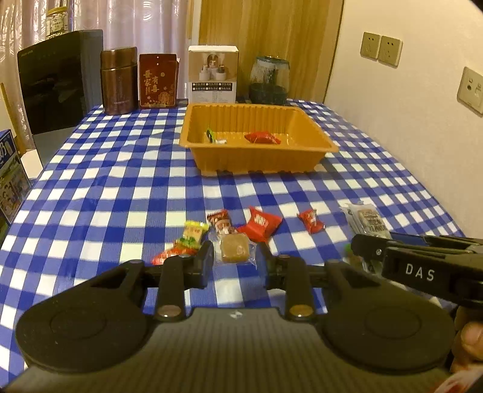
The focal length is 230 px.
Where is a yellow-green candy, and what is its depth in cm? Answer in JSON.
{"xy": [193, 234], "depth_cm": 26.4}
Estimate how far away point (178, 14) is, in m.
1.067
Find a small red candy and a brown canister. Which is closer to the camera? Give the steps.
Small red candy: at (311, 220), depth: about 29.4 cm
Brown canister: at (118, 80), depth: about 50.0 cm
Compare the depths: 29.4 < 50.0
Closer to the camera: small red candy
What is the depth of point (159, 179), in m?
0.356
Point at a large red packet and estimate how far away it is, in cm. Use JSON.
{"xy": [260, 223], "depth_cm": 27.1}
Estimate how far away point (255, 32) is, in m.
0.594
